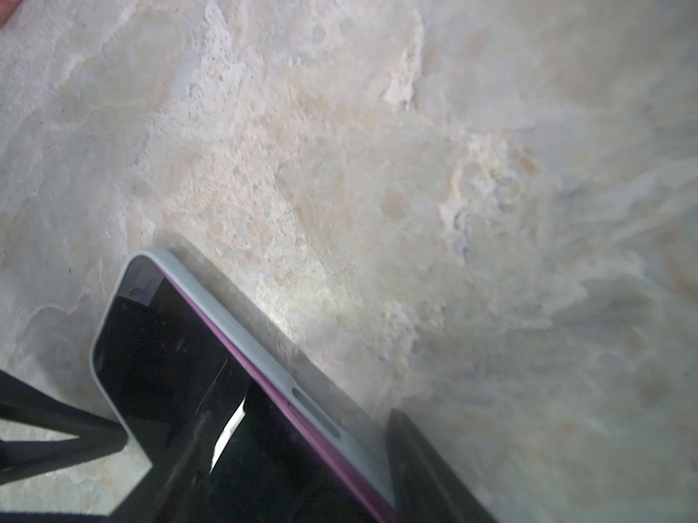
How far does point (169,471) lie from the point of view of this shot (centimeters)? 6.3 centimeters
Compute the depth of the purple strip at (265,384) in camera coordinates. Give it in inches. 4.0 inches
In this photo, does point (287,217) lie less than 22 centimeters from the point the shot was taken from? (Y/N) Y
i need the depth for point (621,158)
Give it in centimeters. 8.3 centimeters
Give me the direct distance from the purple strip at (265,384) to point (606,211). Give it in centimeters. 10.8 centimeters
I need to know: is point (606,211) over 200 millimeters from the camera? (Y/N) N
